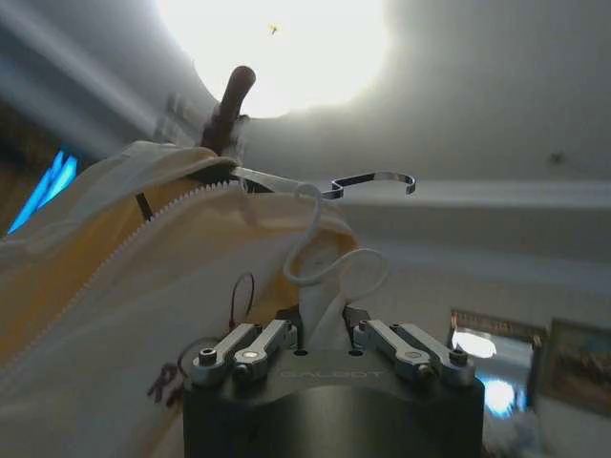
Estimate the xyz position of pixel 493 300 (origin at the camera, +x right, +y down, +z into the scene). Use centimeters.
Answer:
(166.7, 59.4, 321.8)

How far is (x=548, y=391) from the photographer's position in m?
2.737

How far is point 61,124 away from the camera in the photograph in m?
3.574

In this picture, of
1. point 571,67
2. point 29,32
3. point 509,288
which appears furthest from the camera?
point 509,288

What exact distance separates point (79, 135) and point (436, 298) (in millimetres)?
3838

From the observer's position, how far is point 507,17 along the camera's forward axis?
1.523 meters

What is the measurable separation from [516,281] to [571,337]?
0.568 m

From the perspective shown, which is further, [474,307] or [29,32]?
[474,307]

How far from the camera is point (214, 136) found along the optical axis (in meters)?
1.069

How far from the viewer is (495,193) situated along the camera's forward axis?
259.2cm

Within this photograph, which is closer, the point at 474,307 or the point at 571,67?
the point at 571,67

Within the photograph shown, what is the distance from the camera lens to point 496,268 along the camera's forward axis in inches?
129.98

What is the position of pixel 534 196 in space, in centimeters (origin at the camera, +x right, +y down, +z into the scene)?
(153.7, -23.5, 244.0)

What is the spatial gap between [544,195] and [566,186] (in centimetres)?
12.7

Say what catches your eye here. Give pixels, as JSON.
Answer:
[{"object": "clothes hanger", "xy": [378, 178]}]

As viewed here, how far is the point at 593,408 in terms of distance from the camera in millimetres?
2566

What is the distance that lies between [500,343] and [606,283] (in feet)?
2.958

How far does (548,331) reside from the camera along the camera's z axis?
2881 mm
